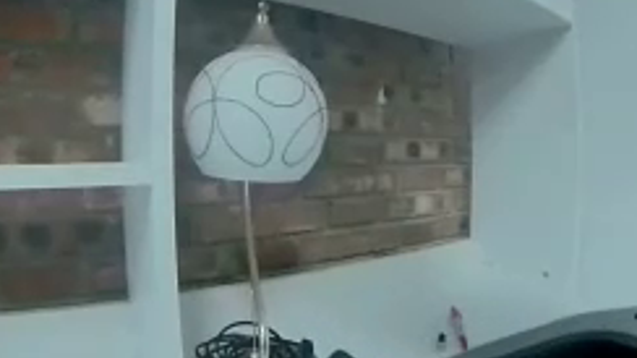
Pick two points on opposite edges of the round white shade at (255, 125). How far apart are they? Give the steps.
Actual size ≈ 11.5 cm
Opposite edges: (255, 45), (255, 181)
Size in pixels = 181 - 45 = 136 px
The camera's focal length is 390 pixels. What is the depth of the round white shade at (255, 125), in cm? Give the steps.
Depth = focal length × actual size / size in pixels = 390 × 11.5 / 136 = 33.0 cm
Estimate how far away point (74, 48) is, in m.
0.492
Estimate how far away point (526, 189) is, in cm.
73.1
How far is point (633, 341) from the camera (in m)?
0.108
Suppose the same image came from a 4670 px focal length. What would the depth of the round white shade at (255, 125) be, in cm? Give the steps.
Depth = focal length × actual size / size in pixels = 4670 × 11.5 / 136 = 394.9 cm
